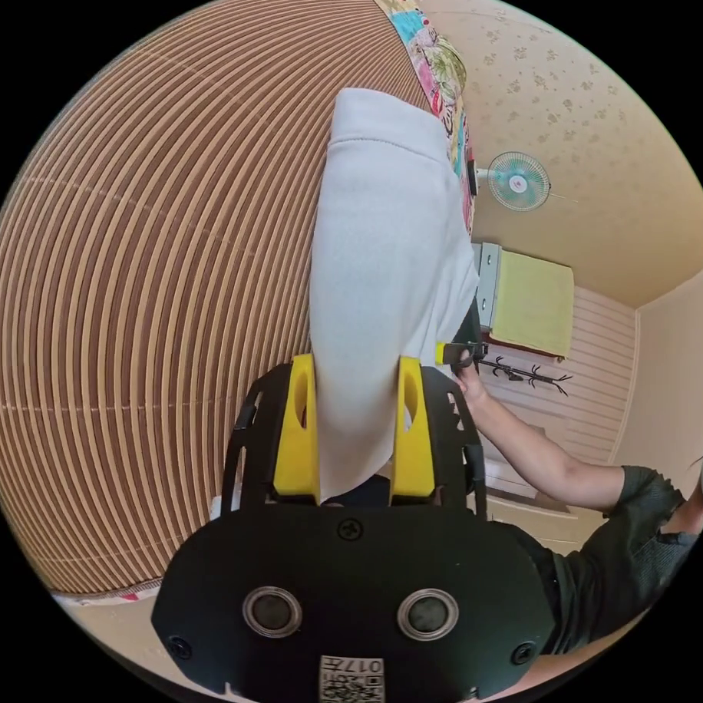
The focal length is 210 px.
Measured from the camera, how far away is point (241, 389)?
0.15 metres

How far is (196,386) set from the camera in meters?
0.12

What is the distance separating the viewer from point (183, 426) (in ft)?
0.36

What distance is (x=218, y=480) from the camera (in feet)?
0.45

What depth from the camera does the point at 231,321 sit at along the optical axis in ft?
0.43

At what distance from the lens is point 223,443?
138 millimetres

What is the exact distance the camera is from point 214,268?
11.2 centimetres
